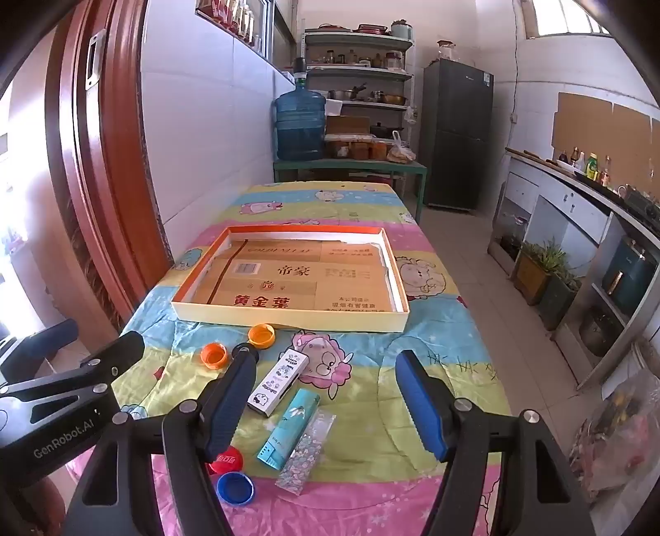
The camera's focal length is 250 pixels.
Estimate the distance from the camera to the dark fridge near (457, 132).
~169.6 centimeters

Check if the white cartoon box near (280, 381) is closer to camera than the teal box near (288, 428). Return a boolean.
false

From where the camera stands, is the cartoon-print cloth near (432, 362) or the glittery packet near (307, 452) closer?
the glittery packet

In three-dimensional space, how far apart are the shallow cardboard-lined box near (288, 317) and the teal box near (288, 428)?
~12.8 centimeters

